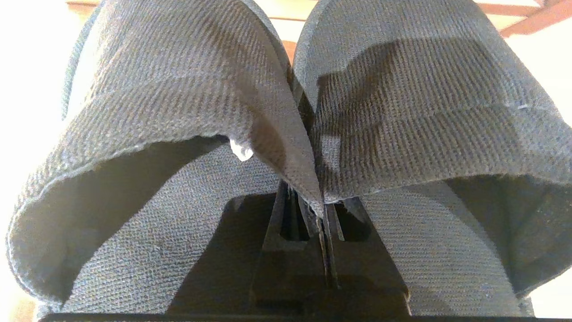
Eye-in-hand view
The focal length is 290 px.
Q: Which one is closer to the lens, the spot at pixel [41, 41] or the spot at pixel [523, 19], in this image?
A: the spot at pixel [523, 19]
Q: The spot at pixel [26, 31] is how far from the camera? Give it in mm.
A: 341mm
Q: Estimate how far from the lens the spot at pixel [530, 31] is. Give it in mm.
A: 319mm
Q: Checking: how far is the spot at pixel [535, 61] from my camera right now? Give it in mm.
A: 336mm
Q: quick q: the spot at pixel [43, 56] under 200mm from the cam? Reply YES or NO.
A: NO
